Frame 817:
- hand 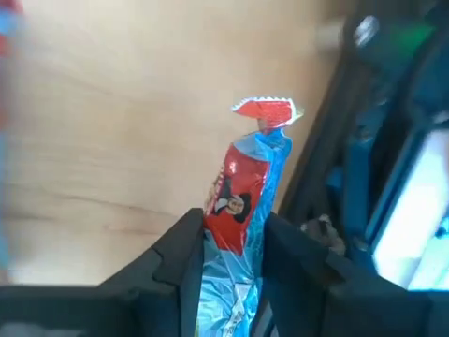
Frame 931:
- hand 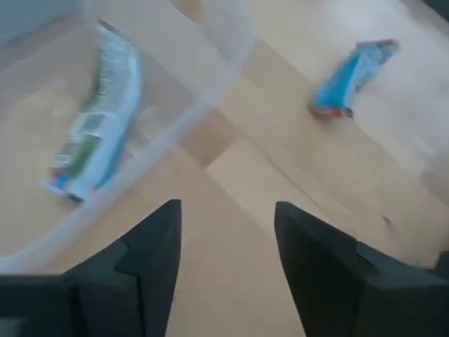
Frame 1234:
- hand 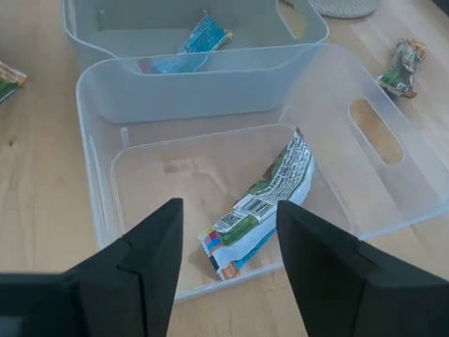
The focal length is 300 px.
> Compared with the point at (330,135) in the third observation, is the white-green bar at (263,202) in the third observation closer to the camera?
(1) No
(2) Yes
(2) Yes
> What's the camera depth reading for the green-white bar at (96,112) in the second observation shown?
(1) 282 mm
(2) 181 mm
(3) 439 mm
(2) 181 mm
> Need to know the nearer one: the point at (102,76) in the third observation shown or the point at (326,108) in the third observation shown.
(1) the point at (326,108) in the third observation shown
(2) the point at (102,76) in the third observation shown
(2) the point at (102,76) in the third observation shown
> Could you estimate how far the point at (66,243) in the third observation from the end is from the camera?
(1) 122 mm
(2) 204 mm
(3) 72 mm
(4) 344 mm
(1) 122 mm
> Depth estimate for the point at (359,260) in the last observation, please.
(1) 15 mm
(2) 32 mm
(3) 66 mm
(3) 66 mm
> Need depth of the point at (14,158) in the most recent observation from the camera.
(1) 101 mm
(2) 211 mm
(2) 211 mm
